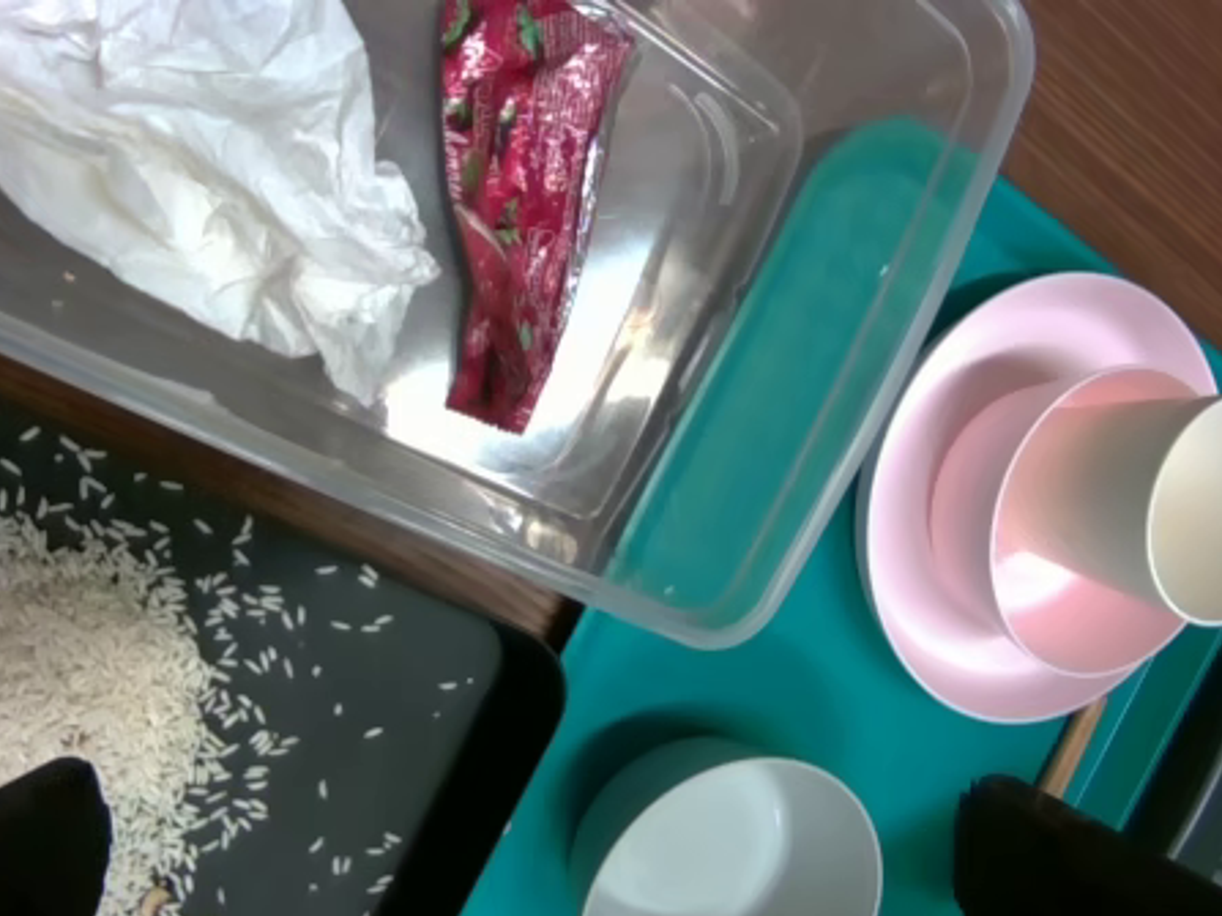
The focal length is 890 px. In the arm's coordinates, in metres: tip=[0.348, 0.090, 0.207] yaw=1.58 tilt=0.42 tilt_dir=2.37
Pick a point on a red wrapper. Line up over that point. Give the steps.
Red wrapper: at (537, 58)
Where the gripper would land: (338, 498)
Offset right in the picture ≈ 0.056 m
Offset up in the picture ≈ 0.133 m
Picture right, in the arm's axes = (cos(yaw), sin(yaw)) = (cos(1.58), sin(1.58)) = (-0.009, 1.000)
Picture up, in the arm's axes = (-sin(yaw), cos(yaw)) = (-1.000, -0.009)
Move = offset right × picture right + offset up × picture up = 0.056 × (-0.009, 1.000) + 0.133 × (-1.000, -0.009) = (-0.134, 0.055) m
New position = tip + move = (0.348, 0.090) + (-0.134, 0.055) = (0.214, 0.145) m
Length of the move = √((-0.134)² + 0.055²) = 0.145 m
Already lined up (within 0.02 m)? 0.145 ≥ 0.02, so no
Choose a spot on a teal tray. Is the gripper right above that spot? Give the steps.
Teal tray: at (810, 693)
Where the gripper would land: (338, 498)
Offset right in the picture ≈ 0.188 m
Offset up in the picture ≈ -0.088 m
Picture right, in the arm's axes = (cos(yaw), sin(yaw)) = (cos(1.58), sin(1.58)) = (-0.009, 1.000)
Picture up, in the arm's axes = (-sin(yaw), cos(yaw)) = (-1.000, -0.009)
Move = offset right × picture right + offset up × picture up = 0.188 × (-0.009, 1.000) + (-0.088) × (-1.000, -0.009) = (0.086, 0.189) m
New position = tip + move = (0.348, 0.090) + (0.086, 0.189) = (0.434, 0.279) m
Length of the move = √(0.086² + 0.189²) = 0.208 m
Lined up (within 0.02 m)? 0.208 ≥ 0.02, so no
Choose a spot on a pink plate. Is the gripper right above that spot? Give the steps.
Pink plate: at (1070, 326)
Where the gripper would land: (338, 498)
Offset right in the picture ≈ 0.296 m
Offset up in the picture ≈ 0.062 m
Picture right, in the arm's axes = (cos(yaw), sin(yaw)) = (cos(1.58), sin(1.58)) = (-0.009, 1.000)
Picture up, in the arm's axes = (-sin(yaw), cos(yaw)) = (-1.000, -0.009)
Move = offset right × picture right + offset up × picture up = 0.296 × (-0.009, 1.000) + 0.062 × (-1.000, -0.009) = (-0.065, 0.295) m
New position = tip + move = (0.348, 0.090) + (-0.065, 0.295) = (0.283, 0.385) m
Length of the move = √((-0.065)² + 0.295²) = 0.302 m
Lined up (within 0.02 m)? 0.302 ≥ 0.02, so no
